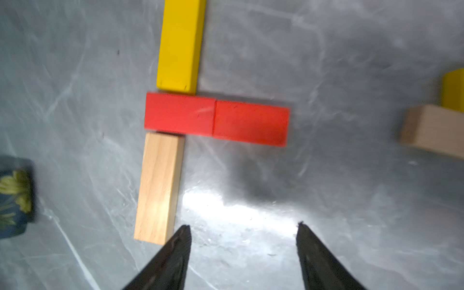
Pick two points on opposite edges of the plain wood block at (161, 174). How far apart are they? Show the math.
Physical size: about 9.1 cm
Opposite edges: (153, 243), (166, 133)
Apparent size = sqrt((166 - 153)^2 + (243 - 133)^2) = 111 px
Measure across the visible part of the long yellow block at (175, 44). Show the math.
Physical size: about 3.3 cm
Opposite edges: (160, 43), (201, 47)
Apparent size = sqrt((201 - 160)^2 + (47 - 43)^2) = 41 px
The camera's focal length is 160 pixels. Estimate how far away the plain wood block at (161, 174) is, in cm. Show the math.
Distance = focal length * physical size / apparent size = 160 * 9.1 / 111 = 13.1 cm
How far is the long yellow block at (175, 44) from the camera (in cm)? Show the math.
Distance = focal length * physical size / apparent size = 160 * 3.3 / 41 = 12.9 cm
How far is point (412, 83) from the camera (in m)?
0.133
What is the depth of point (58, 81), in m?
0.161
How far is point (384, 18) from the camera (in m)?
0.133
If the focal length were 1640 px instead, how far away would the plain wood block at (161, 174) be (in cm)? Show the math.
Distance = focal length * physical size / apparent size = 1640 * 9.1 / 111 = 134.5 cm
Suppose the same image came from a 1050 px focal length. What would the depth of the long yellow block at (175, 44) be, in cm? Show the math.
Distance = focal length * physical size / apparent size = 1050 * 3.3 / 41 = 84.5 cm
